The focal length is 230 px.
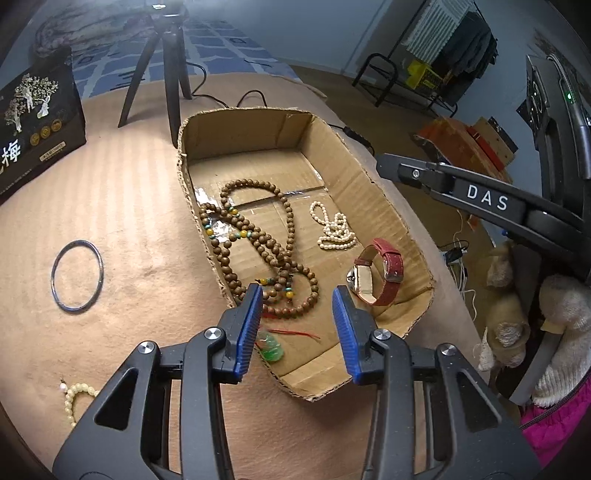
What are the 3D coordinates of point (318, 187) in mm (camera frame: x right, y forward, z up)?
(27, 279, 56)

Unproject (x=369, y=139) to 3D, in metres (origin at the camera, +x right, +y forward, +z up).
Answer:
(0.407, 1.140, 0.514)

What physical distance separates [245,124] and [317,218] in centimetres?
13.7

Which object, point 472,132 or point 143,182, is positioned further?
point 472,132

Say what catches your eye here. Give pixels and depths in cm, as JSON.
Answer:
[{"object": "green pendant", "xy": [272, 349], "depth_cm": 16.5}, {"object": "cardboard box", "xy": [388, 206], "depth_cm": 22.4}, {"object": "tan blanket", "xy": [140, 206], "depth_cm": 19.5}]

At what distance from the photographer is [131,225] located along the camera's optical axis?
0.596ft

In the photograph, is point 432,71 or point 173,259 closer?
point 173,259

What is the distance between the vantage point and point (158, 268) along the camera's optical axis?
173 mm

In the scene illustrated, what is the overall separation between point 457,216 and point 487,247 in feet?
1.203

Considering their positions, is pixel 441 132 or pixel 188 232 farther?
pixel 441 132

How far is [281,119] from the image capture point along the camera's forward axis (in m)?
0.255

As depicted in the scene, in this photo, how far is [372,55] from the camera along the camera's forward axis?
1.300 meters

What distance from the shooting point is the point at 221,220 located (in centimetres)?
21.2

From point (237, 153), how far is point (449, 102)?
8.485 ft

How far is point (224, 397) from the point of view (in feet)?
0.457

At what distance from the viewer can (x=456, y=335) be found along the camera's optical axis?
0.818 ft

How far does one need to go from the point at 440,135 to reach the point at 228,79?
1.422 metres

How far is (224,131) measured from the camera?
9.01 inches
